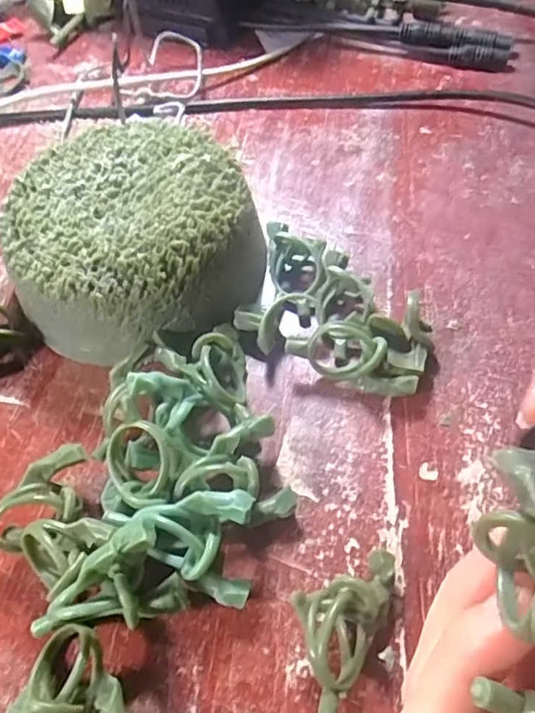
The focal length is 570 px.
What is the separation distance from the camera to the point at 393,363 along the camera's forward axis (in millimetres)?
219

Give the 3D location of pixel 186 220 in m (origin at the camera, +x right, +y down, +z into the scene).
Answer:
(-0.031, -0.052, 0.216)

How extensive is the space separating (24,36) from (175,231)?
0.276 metres

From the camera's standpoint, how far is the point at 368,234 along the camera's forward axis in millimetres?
272

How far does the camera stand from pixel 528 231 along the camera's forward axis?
26.4 centimetres

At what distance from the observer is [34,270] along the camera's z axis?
0.705ft

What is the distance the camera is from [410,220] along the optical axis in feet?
0.896

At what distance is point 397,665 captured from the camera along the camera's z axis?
172mm

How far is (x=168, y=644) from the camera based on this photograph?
0.588ft

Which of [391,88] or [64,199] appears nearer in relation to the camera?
[64,199]

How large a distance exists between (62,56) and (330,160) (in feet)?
0.664

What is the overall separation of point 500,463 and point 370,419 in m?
0.049

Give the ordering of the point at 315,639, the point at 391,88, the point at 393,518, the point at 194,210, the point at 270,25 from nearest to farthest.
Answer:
the point at 315,639, the point at 393,518, the point at 194,210, the point at 391,88, the point at 270,25

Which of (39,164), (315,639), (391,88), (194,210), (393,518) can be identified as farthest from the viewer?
(391,88)

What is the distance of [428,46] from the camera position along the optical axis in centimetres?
33.9

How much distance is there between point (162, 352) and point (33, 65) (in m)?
0.264

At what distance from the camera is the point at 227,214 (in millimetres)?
223

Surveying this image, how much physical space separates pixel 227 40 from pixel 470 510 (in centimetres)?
32.4

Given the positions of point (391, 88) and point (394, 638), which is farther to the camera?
point (391, 88)

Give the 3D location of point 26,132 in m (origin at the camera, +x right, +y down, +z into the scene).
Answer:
(-0.139, -0.130, 0.328)

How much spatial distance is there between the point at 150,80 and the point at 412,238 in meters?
0.184

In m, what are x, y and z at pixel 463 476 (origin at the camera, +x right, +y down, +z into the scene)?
(0.071, 0.043, 0.203)
